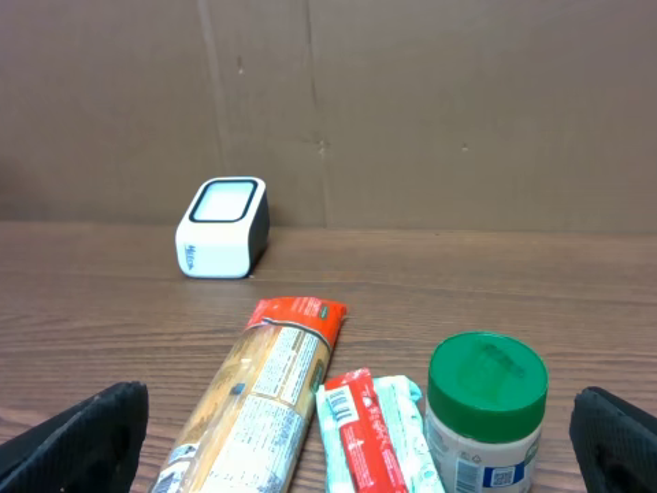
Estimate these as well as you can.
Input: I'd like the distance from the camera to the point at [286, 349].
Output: 13.7 in
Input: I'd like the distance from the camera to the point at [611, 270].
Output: 18.7 in
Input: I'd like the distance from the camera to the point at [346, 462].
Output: 10.4 in
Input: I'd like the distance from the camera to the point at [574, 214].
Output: 22.0 in
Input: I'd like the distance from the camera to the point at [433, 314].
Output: 17.2 in
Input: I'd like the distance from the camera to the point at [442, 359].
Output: 9.9 in
